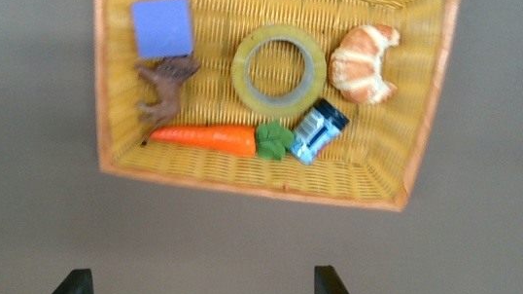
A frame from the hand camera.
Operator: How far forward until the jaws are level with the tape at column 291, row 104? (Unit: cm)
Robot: About 30.0 centimeters along the axis.
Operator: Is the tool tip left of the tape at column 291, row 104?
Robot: Yes
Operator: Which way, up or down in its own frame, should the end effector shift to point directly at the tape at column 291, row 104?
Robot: Go up.
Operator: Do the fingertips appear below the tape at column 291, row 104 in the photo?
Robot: Yes.
